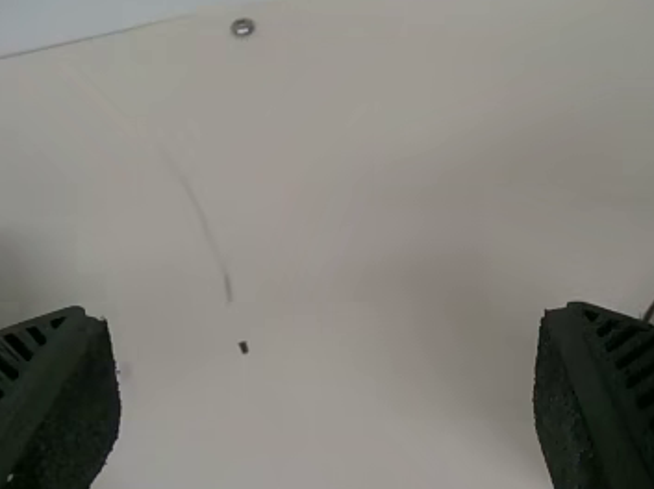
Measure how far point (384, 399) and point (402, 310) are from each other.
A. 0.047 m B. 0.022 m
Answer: A
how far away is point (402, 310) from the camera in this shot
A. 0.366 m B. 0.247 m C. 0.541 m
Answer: A
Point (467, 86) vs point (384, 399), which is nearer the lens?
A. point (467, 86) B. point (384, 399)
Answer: B
